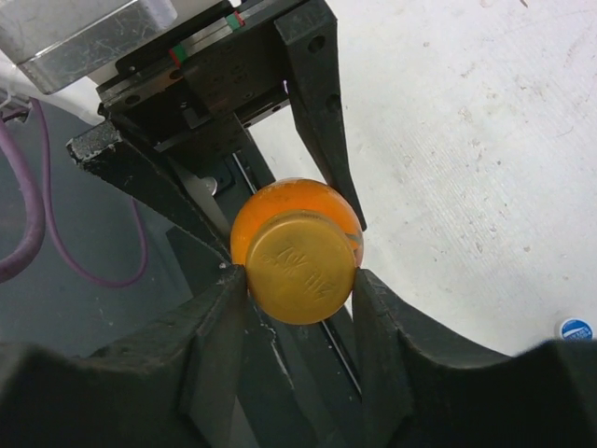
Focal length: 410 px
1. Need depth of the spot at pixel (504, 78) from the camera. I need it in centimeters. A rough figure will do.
43 centimeters
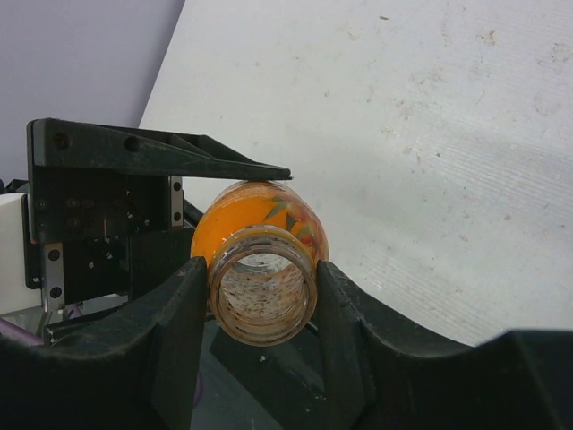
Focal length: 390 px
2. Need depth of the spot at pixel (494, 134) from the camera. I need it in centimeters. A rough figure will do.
40 centimeters
